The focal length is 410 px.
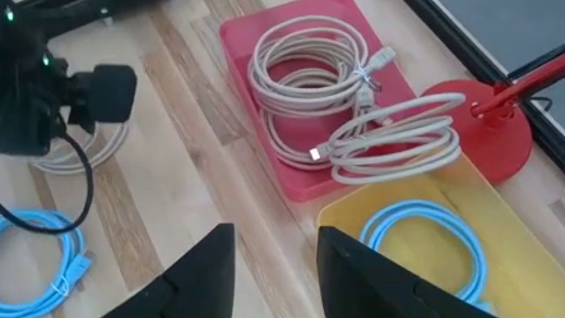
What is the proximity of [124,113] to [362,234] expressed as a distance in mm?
290

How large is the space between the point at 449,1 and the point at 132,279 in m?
1.91

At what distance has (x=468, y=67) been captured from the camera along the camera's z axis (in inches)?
24.19

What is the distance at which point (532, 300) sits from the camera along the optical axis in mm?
479

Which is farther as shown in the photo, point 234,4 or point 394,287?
point 234,4

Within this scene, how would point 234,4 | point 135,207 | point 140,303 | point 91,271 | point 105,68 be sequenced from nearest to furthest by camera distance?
point 140,303 < point 105,68 < point 91,271 < point 135,207 < point 234,4

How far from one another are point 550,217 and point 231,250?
0.55m

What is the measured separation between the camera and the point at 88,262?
448 mm

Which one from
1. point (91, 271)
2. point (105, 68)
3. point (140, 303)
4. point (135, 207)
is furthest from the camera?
point (135, 207)

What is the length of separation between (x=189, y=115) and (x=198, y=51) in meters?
0.11

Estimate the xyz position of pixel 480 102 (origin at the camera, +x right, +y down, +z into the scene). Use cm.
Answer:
(25.1, -7.1, 56.1)

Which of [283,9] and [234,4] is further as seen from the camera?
[234,4]

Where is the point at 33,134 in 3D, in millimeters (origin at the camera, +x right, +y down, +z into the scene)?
(-216, -21, 338)

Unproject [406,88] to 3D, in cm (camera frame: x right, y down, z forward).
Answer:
(15.3, -8.7, 54.1)

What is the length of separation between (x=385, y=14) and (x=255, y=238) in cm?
39.9

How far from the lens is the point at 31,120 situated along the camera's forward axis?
1.099 ft

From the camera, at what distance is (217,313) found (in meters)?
0.07

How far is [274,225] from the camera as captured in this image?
49.9 cm

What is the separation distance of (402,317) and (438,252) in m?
0.47

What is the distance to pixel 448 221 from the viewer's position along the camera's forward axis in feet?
1.59

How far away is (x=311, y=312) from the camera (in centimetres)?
45.9

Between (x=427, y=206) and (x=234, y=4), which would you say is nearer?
(x=427, y=206)

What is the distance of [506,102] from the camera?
19.40 inches
